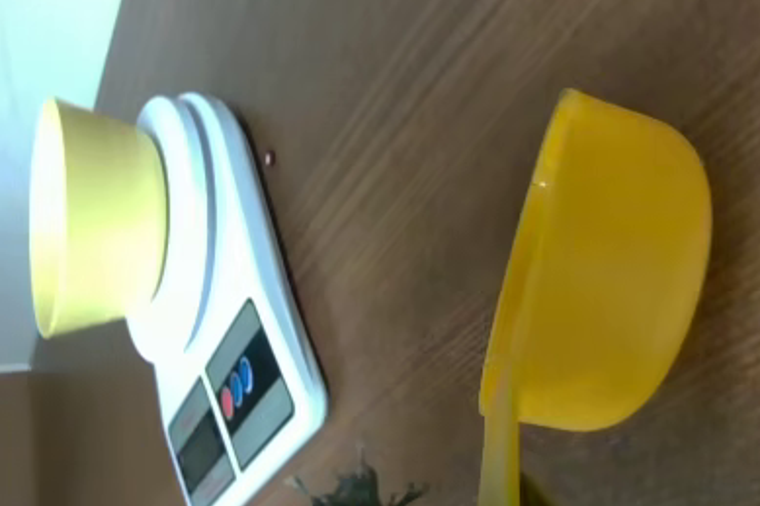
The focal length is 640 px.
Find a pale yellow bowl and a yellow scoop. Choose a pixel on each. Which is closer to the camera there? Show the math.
Pale yellow bowl: at (100, 186), depth ≈ 28.1 cm
Yellow scoop: at (612, 239), depth ≈ 11.5 cm
Comparison: 11.5 < 28.1
Answer: yellow scoop
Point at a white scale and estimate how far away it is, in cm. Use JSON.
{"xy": [217, 329], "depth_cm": 29.6}
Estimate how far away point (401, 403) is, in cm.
22.1
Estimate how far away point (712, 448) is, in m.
0.134
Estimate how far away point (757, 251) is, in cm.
12.7
